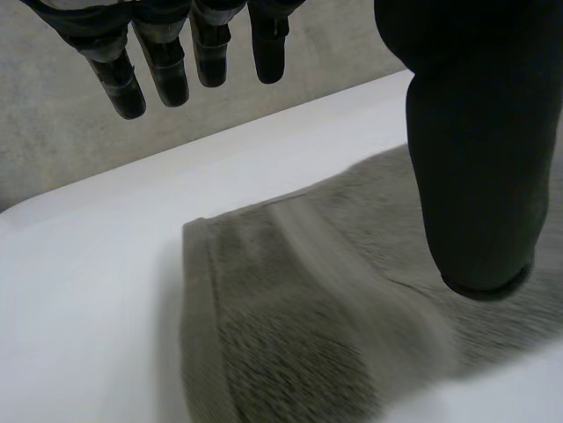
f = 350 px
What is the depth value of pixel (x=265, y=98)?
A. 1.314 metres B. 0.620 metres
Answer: B. 0.620 metres
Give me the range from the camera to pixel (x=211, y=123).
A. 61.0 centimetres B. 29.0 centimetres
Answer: A. 61.0 centimetres
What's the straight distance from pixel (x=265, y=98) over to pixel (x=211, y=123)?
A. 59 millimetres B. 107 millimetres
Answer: B. 107 millimetres
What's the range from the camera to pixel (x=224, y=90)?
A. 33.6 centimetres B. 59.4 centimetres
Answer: B. 59.4 centimetres
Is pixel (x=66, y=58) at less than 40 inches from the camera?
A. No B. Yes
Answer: B. Yes
